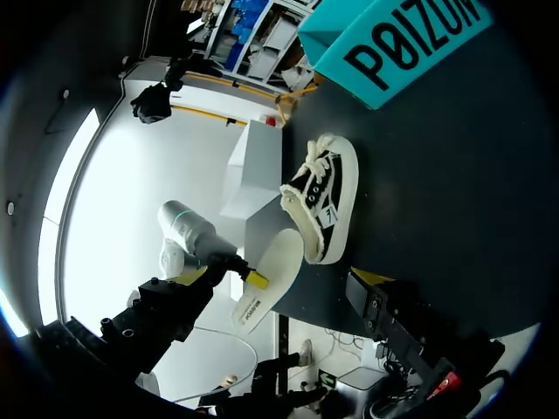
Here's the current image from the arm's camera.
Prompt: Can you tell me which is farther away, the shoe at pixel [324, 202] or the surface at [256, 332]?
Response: surface at [256, 332]

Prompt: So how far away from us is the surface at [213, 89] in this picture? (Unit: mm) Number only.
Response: 1837

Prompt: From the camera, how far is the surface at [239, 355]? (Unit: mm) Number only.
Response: 1340

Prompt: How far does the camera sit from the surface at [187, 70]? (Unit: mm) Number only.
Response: 1484

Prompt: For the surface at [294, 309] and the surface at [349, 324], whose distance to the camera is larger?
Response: surface at [294, 309]

